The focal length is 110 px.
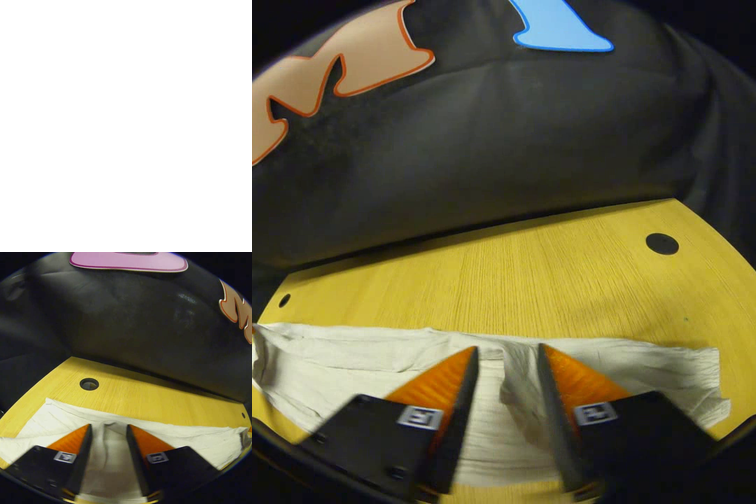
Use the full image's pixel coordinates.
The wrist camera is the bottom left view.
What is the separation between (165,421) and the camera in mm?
258

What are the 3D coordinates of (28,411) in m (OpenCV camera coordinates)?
(-0.224, 0.091, 0.176)

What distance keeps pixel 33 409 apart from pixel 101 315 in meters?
0.304

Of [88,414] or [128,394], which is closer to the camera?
[88,414]

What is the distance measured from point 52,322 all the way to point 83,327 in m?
0.110

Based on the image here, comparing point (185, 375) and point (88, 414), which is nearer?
point (88, 414)

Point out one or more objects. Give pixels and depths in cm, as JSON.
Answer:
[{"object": "yellow wooden table", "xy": [153, 400], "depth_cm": 31.4}]

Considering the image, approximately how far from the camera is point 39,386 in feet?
0.817

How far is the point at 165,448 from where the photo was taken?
8.5cm

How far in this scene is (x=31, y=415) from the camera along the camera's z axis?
173 millimetres

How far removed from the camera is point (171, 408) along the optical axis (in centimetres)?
30.2

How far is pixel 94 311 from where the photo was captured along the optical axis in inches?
8.43

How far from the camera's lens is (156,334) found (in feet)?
0.805

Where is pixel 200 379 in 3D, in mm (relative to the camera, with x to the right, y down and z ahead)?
(261, 2, 330)

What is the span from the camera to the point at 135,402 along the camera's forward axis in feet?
0.964

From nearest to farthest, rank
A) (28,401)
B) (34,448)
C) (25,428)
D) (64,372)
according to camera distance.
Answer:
(34,448), (25,428), (28,401), (64,372)

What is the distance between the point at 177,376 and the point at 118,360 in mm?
197

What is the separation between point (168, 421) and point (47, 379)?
0.373 metres
